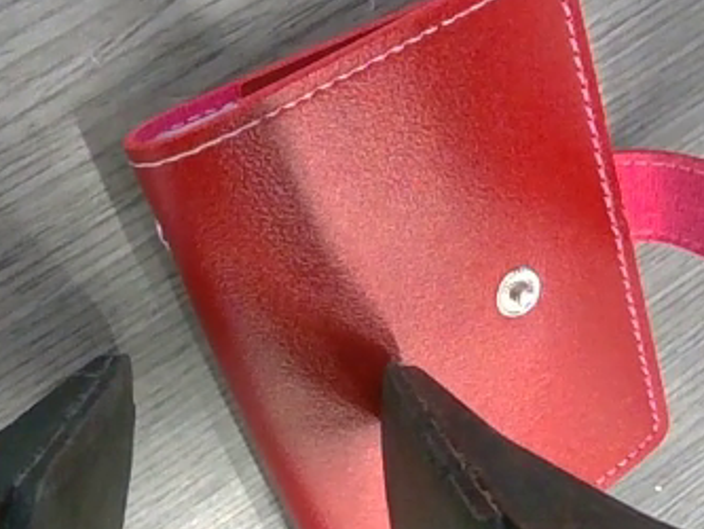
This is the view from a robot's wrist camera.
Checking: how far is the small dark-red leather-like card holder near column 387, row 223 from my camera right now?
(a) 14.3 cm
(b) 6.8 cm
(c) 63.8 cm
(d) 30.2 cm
a
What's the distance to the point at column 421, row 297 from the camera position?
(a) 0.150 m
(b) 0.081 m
a
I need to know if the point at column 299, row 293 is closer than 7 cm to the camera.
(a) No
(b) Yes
a
